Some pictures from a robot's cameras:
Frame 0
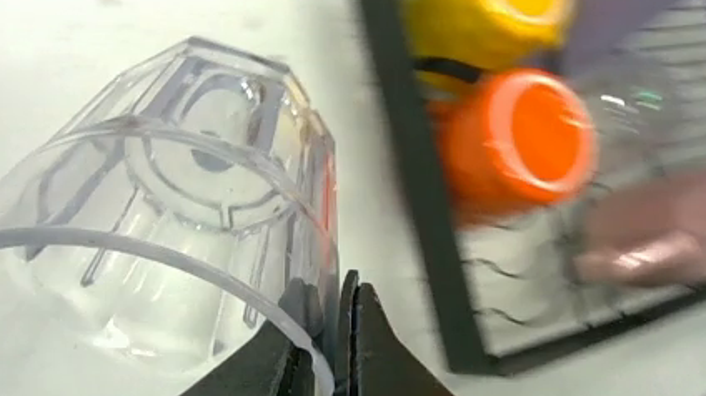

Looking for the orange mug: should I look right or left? right
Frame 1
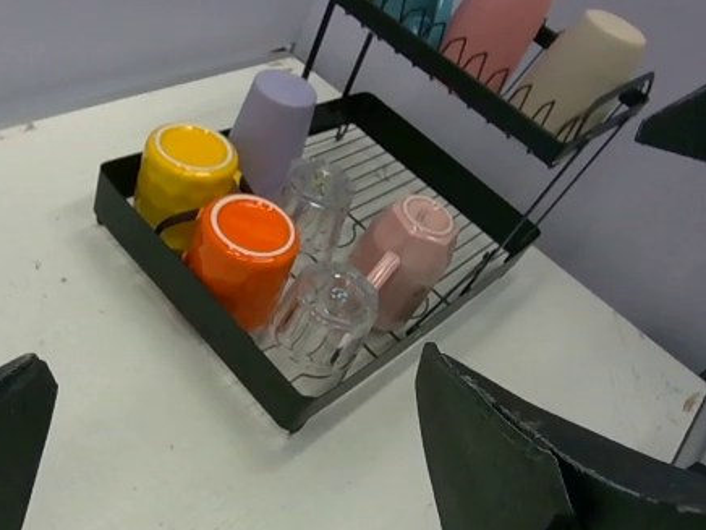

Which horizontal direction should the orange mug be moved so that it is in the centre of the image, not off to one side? right
